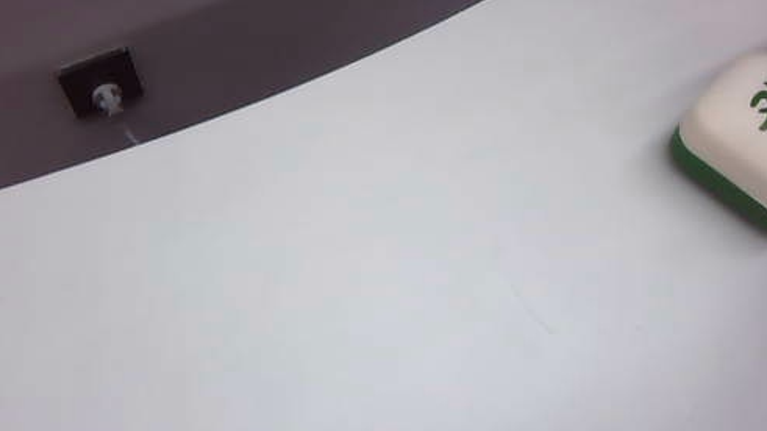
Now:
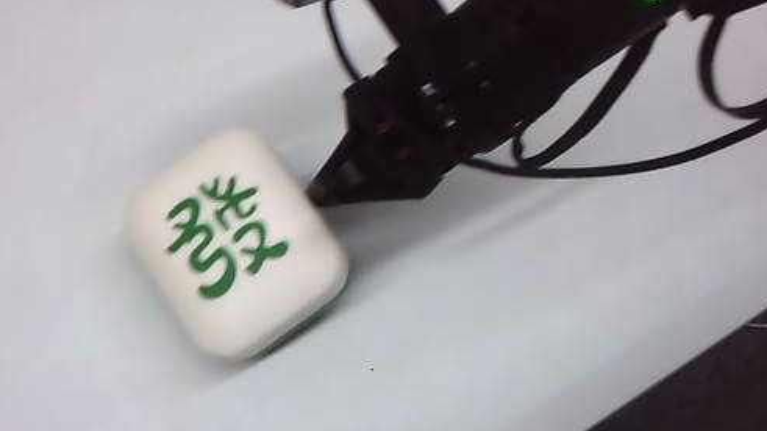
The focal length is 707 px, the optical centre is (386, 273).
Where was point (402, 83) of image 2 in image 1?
moved
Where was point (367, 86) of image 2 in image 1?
moved
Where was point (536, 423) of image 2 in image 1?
out of view
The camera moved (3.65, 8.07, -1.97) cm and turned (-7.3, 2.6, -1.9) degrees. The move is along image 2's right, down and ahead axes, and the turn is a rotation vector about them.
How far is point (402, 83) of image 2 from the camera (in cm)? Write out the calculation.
In image 1: it moved, so can't triangulate
Depth: about 30.7 cm
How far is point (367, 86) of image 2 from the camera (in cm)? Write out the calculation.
In image 1: it moved, so can't triangulate
Depth: about 31.3 cm
